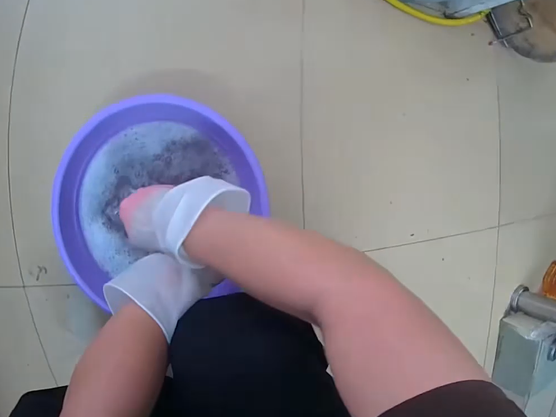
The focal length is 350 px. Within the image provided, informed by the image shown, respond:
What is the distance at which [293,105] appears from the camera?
671mm

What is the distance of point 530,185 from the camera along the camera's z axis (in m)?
0.89

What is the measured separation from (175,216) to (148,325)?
11.1cm

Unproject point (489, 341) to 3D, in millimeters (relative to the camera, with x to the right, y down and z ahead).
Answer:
(667, 457, 913)

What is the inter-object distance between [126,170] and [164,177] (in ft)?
0.22

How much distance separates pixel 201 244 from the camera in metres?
0.32

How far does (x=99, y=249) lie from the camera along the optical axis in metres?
0.52

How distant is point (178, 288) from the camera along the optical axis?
34.2 cm

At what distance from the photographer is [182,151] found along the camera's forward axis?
1.779ft

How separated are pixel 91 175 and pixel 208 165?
8.01 inches

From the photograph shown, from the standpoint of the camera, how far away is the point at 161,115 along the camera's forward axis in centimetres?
52.3

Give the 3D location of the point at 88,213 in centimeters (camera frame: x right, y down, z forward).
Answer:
(-32.1, 1.1, 51.1)

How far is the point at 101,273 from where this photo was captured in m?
0.50

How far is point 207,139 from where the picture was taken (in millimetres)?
546

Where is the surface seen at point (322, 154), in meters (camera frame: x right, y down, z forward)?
(0.090, -0.109, 0.691)
